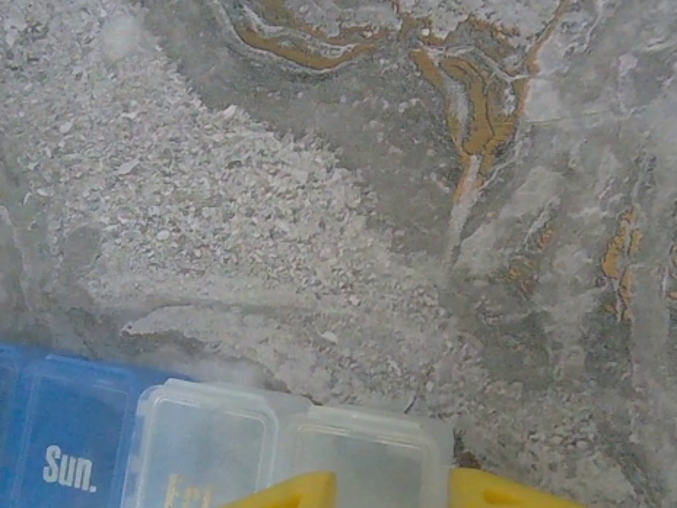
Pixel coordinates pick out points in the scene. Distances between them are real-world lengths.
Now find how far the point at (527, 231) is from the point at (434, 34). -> 48 millimetres.
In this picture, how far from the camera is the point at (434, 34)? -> 123 millimetres.
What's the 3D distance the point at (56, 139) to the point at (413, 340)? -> 107 millimetres.
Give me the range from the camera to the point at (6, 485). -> 116 millimetres.
